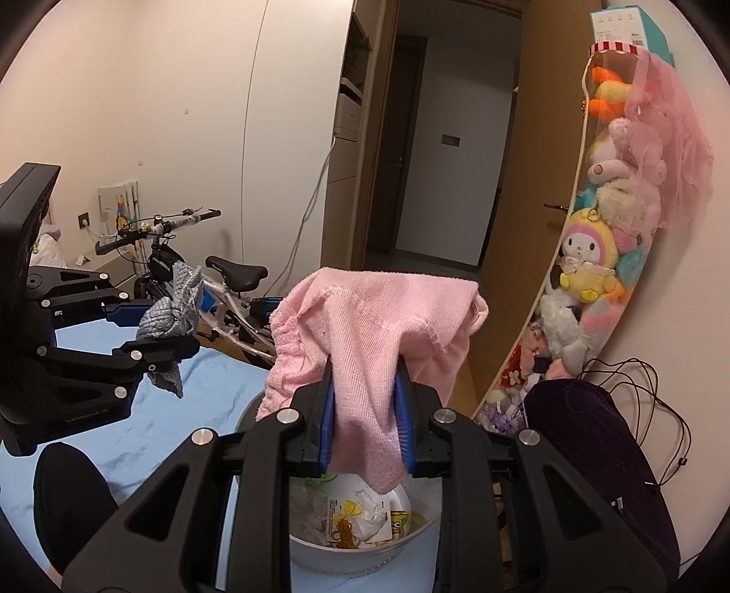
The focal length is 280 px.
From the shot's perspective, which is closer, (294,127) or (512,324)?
(294,127)

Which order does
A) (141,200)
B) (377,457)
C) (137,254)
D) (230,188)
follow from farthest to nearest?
(137,254)
(141,200)
(230,188)
(377,457)

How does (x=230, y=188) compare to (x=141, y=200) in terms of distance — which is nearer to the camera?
(x=230, y=188)

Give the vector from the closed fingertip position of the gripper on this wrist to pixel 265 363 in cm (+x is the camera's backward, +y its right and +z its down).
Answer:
(-99.8, -42.7, 26.3)

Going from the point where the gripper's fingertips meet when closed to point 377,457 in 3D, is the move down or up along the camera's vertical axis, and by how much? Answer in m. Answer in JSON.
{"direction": "down", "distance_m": 0.024}

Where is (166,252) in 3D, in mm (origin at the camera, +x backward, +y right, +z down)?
(-935, -810, -168)

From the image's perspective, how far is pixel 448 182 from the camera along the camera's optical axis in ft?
8.295

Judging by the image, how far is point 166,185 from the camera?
113.6cm

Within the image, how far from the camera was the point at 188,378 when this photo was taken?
1.905ft

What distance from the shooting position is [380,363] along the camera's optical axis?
102mm

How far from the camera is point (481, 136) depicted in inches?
88.37

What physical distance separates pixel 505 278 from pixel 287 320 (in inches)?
52.56

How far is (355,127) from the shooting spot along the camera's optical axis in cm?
120.8

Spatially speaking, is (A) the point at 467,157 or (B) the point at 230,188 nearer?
(B) the point at 230,188

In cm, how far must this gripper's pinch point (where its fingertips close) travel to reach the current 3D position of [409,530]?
41.2

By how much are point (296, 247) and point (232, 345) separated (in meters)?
0.544

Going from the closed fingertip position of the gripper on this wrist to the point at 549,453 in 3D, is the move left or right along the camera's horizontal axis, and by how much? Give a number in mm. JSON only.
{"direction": "right", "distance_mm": 50}

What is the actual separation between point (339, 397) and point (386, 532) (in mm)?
427

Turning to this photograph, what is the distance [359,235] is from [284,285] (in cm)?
63.5

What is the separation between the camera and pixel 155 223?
2.618 feet

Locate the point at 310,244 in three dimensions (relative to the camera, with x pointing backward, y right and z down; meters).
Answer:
(-1.150, -0.228, -0.208)

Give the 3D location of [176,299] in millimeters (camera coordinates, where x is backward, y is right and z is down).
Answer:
(-161, -128, 4)

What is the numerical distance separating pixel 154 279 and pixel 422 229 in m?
2.438

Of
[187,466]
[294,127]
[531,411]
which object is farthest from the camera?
[294,127]

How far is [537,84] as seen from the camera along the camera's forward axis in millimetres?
838

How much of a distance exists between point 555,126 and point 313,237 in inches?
43.58

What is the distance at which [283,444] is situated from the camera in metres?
0.067
